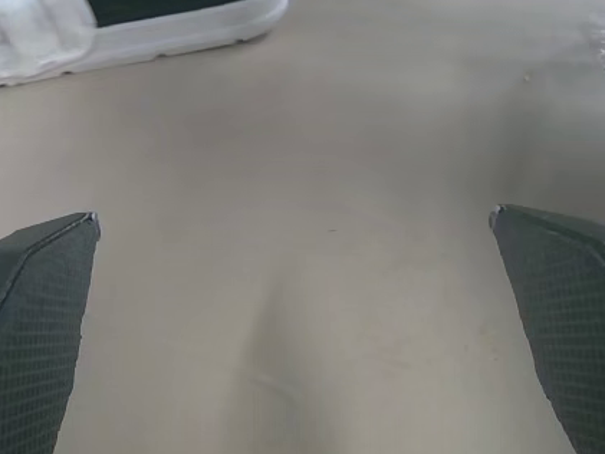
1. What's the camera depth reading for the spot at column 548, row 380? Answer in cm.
It's about 8.8 centimeters away.
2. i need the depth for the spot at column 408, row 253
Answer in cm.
Around 20.0 centimeters.
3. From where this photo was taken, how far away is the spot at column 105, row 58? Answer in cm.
The depth is 28.5 centimeters.
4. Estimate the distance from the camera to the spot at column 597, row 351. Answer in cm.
I'd estimate 7.6 centimeters.
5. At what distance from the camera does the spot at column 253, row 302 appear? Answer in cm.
I'd estimate 18.0 centimeters.
